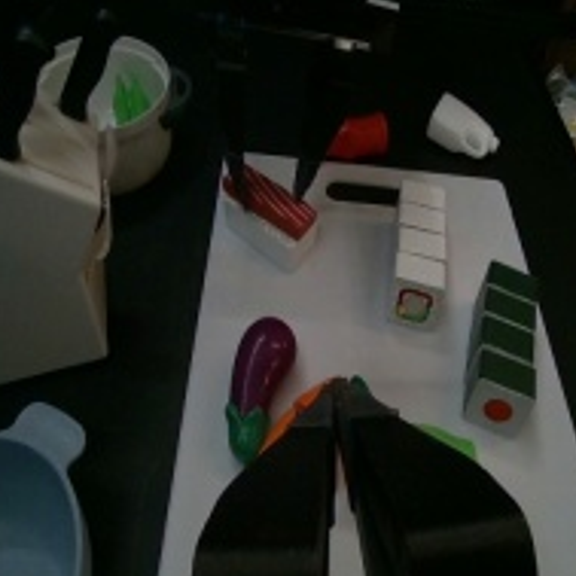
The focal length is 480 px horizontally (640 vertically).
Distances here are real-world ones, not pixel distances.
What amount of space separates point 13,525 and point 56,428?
0.055m

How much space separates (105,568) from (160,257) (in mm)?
192

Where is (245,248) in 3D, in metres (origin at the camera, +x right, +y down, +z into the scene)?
(-0.036, -0.025, 0.416)

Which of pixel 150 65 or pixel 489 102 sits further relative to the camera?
pixel 489 102

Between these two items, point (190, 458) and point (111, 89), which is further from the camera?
point (111, 89)

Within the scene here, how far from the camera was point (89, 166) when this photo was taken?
282 millimetres

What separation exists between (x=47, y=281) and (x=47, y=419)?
0.065 metres

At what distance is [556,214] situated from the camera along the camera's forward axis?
471 mm

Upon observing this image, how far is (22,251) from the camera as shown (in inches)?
10.69

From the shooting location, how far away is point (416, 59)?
613 mm

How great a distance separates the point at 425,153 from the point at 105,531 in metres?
0.405

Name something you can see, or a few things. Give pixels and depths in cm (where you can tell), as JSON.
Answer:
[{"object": "salmon sushi", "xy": [272, 202]}, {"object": "white knife block", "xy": [25, 227], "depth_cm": 26.4}]

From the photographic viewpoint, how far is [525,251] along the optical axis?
44.0 centimetres

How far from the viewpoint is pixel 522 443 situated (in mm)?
328

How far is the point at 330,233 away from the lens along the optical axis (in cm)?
43.0

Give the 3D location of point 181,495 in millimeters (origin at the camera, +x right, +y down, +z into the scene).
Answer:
(-67, 98, 301)

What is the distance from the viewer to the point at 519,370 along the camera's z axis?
1.013 ft

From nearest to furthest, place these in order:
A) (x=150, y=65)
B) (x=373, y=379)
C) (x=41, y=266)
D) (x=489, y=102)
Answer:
(x=41, y=266) → (x=373, y=379) → (x=150, y=65) → (x=489, y=102)
